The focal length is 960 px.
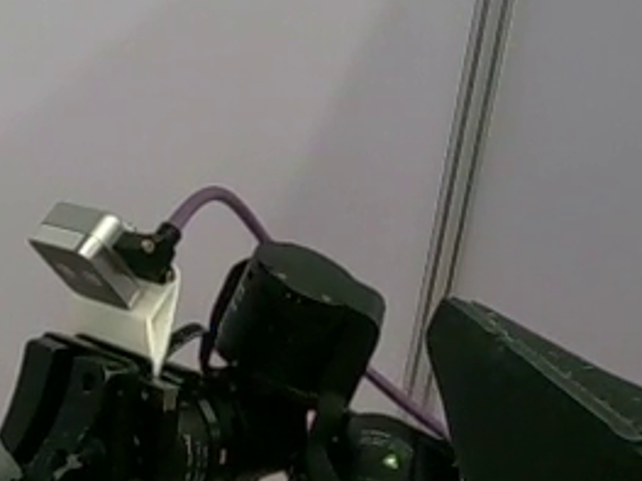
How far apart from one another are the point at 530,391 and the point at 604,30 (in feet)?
3.163

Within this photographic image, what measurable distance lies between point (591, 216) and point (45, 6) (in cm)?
61.6

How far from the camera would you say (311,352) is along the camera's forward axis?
0.442m

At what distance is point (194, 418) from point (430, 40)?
0.739 m

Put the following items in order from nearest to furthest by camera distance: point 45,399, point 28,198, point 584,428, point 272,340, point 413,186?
point 584,428
point 45,399
point 272,340
point 28,198
point 413,186

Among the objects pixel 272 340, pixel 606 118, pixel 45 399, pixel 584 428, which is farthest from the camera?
pixel 606 118

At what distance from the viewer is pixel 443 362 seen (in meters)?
0.156

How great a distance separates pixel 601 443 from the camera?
10.2cm

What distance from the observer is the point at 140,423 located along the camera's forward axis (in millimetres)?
385

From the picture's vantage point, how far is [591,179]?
1.055 m

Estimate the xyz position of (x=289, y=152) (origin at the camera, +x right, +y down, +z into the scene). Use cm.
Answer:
(-3.5, -9.2, 99.7)

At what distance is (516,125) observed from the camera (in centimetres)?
111.8

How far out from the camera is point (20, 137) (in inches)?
31.04

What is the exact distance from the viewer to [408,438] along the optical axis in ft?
1.585

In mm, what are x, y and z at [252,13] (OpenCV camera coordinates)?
(-66, -217, 902)

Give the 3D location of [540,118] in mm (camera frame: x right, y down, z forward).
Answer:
(237, -135, 1091)

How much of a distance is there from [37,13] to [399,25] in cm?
42.1

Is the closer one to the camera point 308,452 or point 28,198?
point 308,452

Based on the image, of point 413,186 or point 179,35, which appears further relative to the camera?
point 413,186

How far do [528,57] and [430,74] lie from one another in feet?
0.350

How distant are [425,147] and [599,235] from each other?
21.3cm

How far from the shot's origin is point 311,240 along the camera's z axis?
1.066 meters

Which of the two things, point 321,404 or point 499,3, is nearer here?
point 321,404
